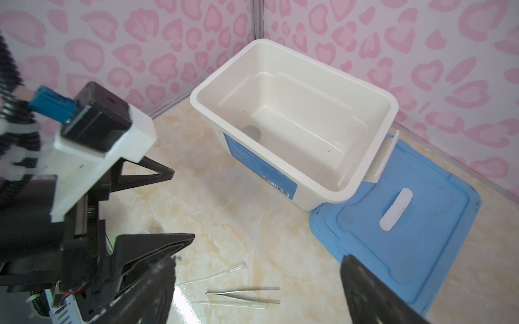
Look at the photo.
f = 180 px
When the gripper slides sideways to push the blue lid, which side of the gripper trails, left or right, from the camera's view? Answer: Left.
If I pad the canvas so the blue lid ends up centred, which side needs no padding, left or right? Answer: Left.
